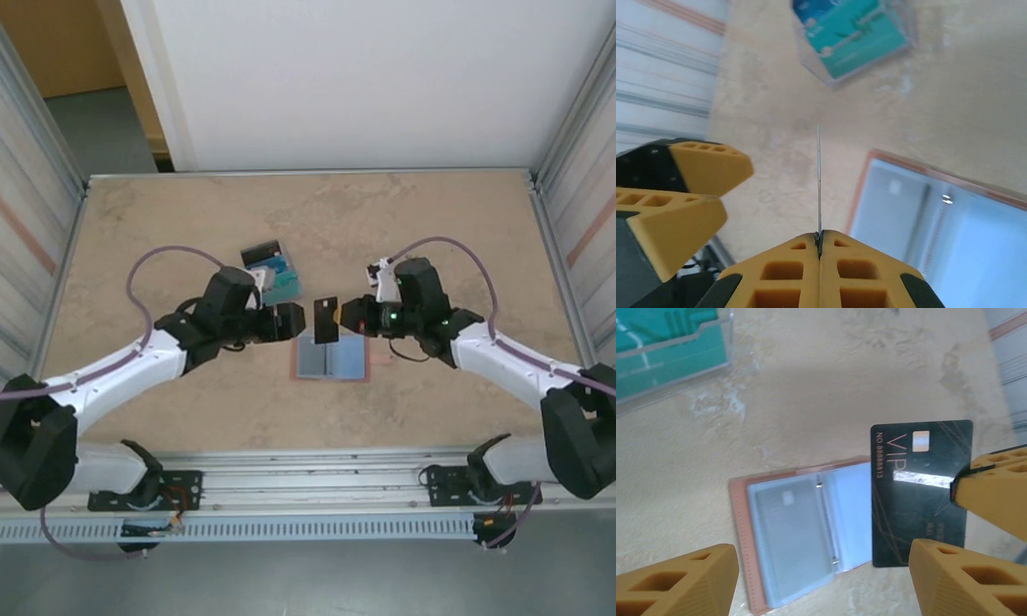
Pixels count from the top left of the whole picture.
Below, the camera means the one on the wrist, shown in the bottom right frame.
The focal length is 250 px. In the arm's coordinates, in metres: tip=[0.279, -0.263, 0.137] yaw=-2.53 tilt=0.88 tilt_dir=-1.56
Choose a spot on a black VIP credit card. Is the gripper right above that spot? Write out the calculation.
Black VIP credit card: at (917, 491)
Going straight down, the gripper lands at: (732, 534)
Error right in the picture ≈ 0.066 m
Error up in the picture ≈ 0.027 m
Picture right, in the arm's axes = (cos(yaw), sin(yaw)) = (cos(-2.53), sin(-2.53)) = (-0.819, -0.574)
Picture up, in the arm's axes = (-sin(yaw), cos(yaw)) = (0.574, -0.819)
Move = error right * picture right + error up * picture up = 0.066 * (-0.819, -0.574) + 0.027 * (0.574, -0.819) = (-0.039, -0.060) m
Target = tip + move = (0.279, -0.263) + (-0.039, -0.060) = (0.240, -0.323) m
Length of the move = sqrt((-0.039)^2 + (-0.060)^2) = 0.072 m
Lined up (within 0.02 m)? 0.072 >= 0.02, so no
